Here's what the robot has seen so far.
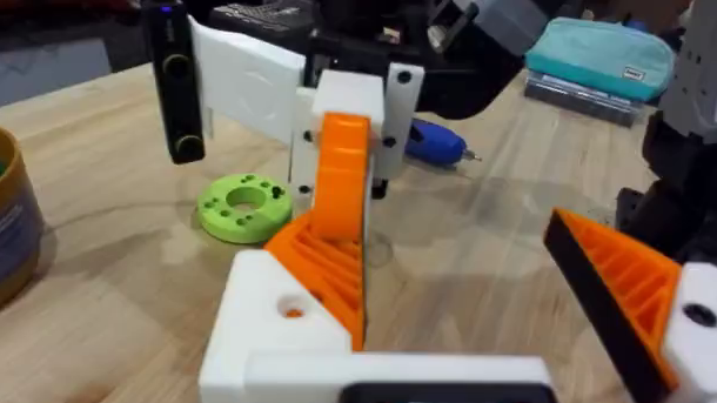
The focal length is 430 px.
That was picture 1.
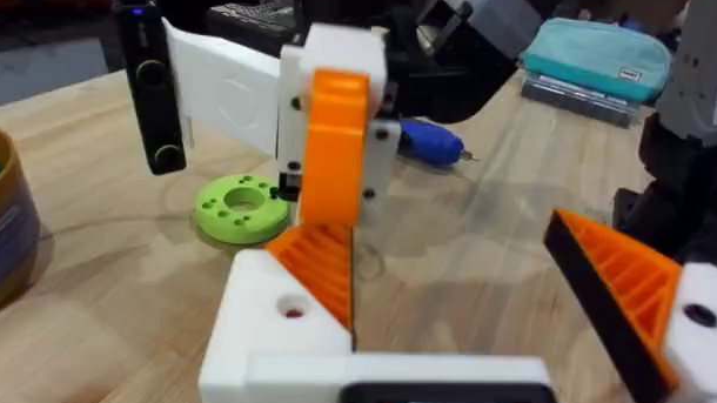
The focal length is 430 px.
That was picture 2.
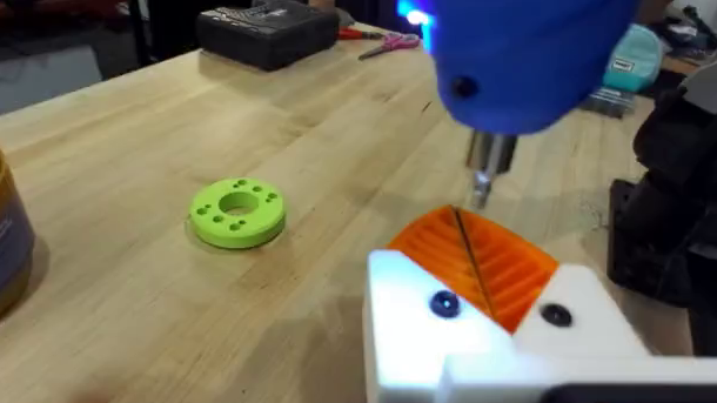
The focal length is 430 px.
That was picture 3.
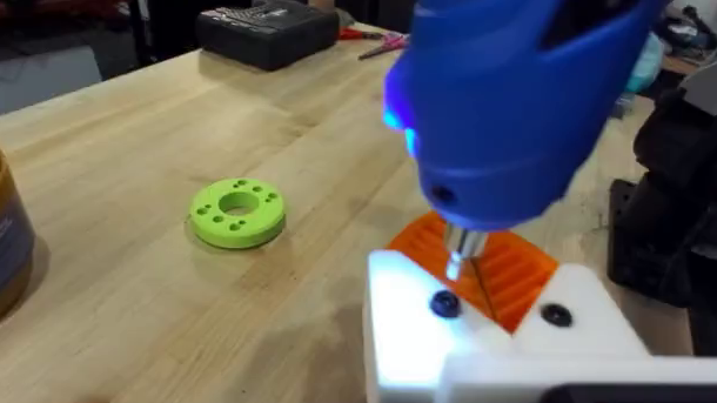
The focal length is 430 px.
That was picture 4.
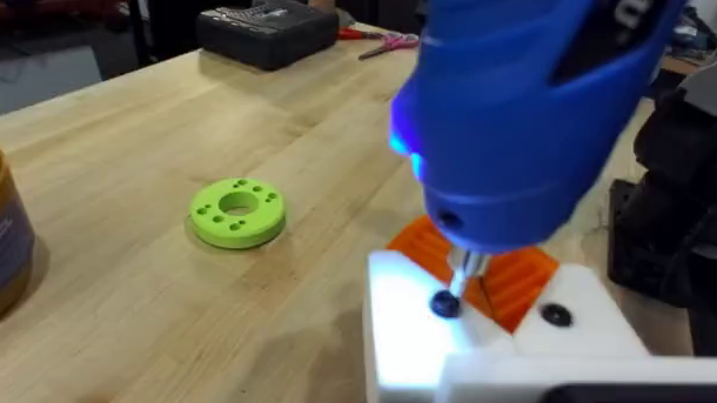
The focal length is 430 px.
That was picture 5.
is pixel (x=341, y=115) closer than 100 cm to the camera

Yes.

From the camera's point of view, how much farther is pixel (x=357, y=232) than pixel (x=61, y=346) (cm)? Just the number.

13.3

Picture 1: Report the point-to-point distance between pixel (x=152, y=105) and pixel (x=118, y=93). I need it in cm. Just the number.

5.6

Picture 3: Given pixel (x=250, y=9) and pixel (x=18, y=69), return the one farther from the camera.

pixel (x=18, y=69)

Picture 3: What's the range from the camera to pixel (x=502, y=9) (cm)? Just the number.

8.1

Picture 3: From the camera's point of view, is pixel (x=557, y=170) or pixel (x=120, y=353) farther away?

pixel (x=557, y=170)

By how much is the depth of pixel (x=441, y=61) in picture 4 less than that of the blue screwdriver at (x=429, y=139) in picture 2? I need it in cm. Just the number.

41.7

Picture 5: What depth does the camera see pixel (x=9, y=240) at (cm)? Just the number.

28.8

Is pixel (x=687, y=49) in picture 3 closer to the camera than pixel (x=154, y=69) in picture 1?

No.

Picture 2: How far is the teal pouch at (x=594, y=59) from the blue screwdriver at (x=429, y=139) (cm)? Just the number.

42.5

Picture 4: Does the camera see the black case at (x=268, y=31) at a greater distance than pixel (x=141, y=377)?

Yes.

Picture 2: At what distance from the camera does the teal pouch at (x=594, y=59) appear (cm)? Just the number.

74.7

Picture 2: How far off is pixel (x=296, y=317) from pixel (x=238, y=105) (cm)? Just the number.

16.9

